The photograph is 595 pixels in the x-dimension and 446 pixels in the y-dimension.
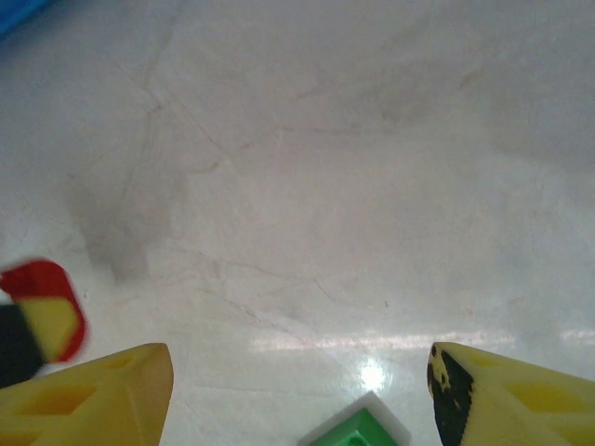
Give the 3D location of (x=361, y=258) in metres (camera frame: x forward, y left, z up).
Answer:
(0.191, -0.036, -0.018)

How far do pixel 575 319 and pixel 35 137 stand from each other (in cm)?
35.8

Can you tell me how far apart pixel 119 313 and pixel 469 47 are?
10.80 inches

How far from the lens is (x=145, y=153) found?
237mm

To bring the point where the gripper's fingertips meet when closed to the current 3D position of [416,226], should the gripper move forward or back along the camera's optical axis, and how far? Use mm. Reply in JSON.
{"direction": "forward", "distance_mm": 85}

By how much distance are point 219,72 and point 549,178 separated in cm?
17.3

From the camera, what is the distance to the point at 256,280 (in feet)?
0.72

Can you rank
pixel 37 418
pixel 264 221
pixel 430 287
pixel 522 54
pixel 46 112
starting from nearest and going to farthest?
pixel 37 418
pixel 522 54
pixel 430 287
pixel 264 221
pixel 46 112

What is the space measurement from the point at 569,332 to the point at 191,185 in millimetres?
209

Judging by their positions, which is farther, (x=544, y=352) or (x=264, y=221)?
(x=264, y=221)

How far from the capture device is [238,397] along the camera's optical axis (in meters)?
0.24

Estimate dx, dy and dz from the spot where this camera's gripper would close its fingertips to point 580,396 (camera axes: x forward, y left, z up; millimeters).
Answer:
(-29, -49, 5)

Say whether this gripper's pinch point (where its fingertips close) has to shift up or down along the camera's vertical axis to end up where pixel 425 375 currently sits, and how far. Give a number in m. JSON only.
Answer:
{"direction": "down", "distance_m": 0.043}

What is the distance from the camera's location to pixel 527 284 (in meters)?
0.16

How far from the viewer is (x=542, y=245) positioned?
6.22 inches

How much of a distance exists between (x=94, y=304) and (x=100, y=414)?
25.0 centimetres

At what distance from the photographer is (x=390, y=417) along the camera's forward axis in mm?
198

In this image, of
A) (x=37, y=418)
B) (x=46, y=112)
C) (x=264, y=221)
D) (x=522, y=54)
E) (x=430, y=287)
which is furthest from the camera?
(x=46, y=112)

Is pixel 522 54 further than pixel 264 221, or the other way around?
pixel 264 221

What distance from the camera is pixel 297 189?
199 millimetres

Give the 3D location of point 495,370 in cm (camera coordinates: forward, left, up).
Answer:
(7.3, -4.1, -3.0)

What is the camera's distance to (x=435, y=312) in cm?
18.0

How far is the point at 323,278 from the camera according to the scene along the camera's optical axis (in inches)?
7.91

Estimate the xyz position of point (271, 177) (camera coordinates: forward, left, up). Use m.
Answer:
(0.204, 0.012, 0.026)

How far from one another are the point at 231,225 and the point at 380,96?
0.11m

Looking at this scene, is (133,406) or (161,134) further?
(161,134)

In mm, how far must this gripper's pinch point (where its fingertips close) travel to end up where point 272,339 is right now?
133
